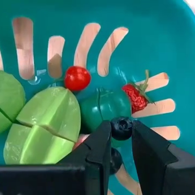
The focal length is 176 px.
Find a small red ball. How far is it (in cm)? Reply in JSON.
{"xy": [77, 77], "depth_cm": 16.6}
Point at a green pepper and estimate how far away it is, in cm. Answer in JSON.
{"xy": [102, 108], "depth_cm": 14.9}
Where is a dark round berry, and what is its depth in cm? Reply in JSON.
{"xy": [122, 126], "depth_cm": 10.3}
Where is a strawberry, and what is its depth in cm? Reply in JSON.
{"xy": [135, 97], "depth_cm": 17.1}
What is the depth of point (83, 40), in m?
0.159
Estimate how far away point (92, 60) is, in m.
0.186
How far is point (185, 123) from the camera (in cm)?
16.2
